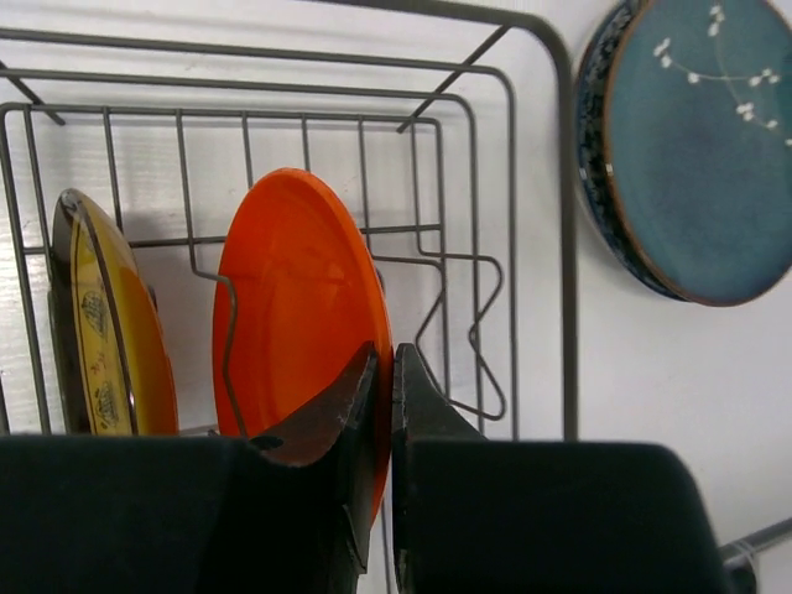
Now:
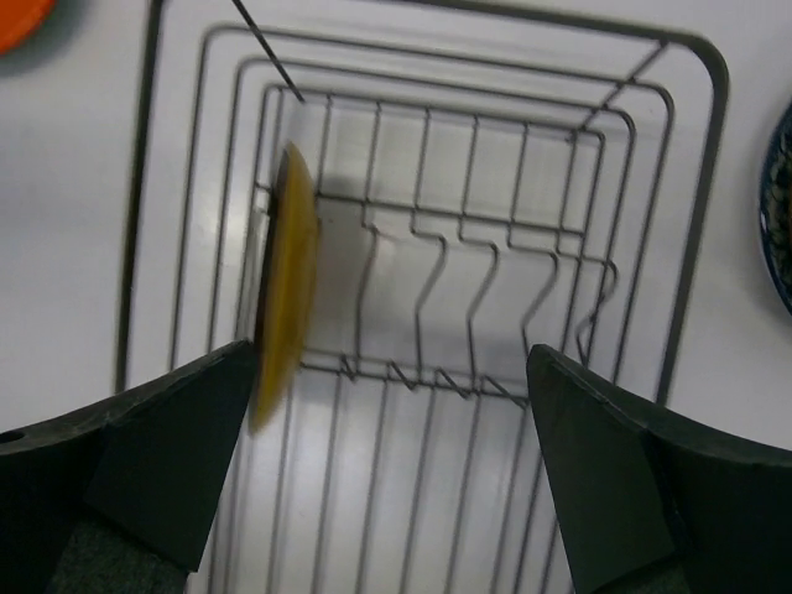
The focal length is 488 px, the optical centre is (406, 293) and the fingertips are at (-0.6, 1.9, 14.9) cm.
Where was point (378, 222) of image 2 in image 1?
[213, 263]
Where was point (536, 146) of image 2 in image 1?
[373, 142]
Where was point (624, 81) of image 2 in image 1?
[461, 68]
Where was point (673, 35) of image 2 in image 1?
[516, 19]
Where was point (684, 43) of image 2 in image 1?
[527, 28]
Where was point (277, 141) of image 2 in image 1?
[39, 183]
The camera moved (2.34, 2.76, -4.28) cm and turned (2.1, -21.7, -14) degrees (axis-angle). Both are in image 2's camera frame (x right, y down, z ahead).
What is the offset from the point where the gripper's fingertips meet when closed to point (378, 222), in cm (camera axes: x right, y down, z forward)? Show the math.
Match in image 1: (213, 263)
Lens distortion: small
With the camera's turn undone = (213, 263) rotated by (-2.1, 21.7, 14) degrees = (415, 261)
Disparity in y = 261 - 222 = 39 px
Pixels from centre = 261 - 293 = -32 px
Depth = (focal length * move down - pixels from centre * move ahead) / disparity = (488 * 2.76 - (-32) * (-4.28)) / 39 = (1346.88 - 136.96) / 39 = 1209.92 / 39 = 31.0 cm
Right of the camera = (x - centre x) * depth / focal length = (378 - 406) * 31.0 / 488 = -1.8 cm
Down from the camera = (y - centre y) * depth / focal length = (222 - 293) * 31.0 / 488 = -4.5 cm
From the fingertips = (right, down, depth) - fingertips = (-1.8, -4.5, 31.0) - (-0.6, 1.9, 14.9) = (-1.2, -6.4, 16.1) cm
If I closed now, would that point be between the fingertips? no
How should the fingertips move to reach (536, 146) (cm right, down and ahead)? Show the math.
Match in image 1: (373, 142)
Lens distortion: small
With the camera's turn undone = (373, 142) rotated by (-2.1, 21.7, 14) degrees = (599, 173)
Disparity in x = 599 - 536 = 63 px
Pixels from centre = 599 - 406 = 193 px
Depth = (focal length * move right - pixels from centre * move ahead) / disparity = (488 * 2.34 - 193 * (-4.28)) / 63 = (1141.92 - (-826.04)) / 63 = 1967.96 / 63 = 31.2 cm
Right of the camera = (x - centre x) * depth / focal length = (536 - 406) * 31.2 / 488 = 8.3 cm
Down from the camera = (y - centre y) * depth / focal length = (146 - 293) * 31.2 / 488 = -9.4 cm
From the fingertips = (right, down, depth) - fingertips = (8.3, -9.4, 31.2) - (-0.6, 1.9, 14.9) = (8.9, -11.3, 16.3) cm
If I closed now, would that point be between the fingertips? no
